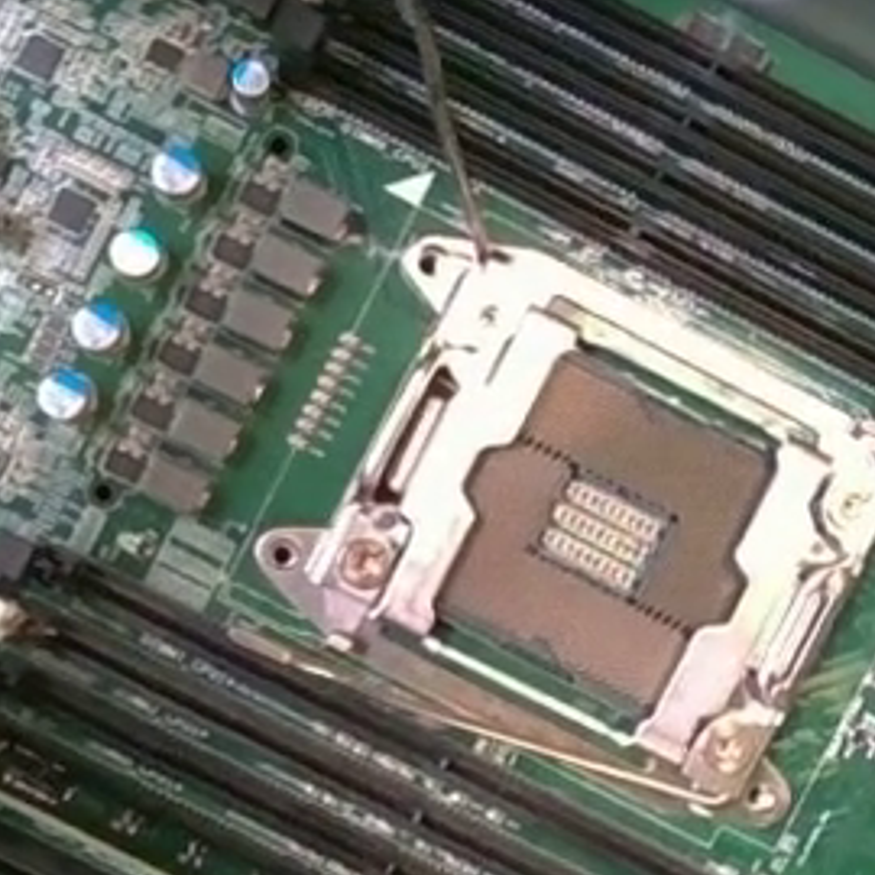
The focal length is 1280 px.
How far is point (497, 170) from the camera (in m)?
0.216
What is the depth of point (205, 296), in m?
0.220
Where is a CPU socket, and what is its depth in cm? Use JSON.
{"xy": [597, 542], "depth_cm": 22.2}
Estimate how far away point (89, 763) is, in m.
0.219
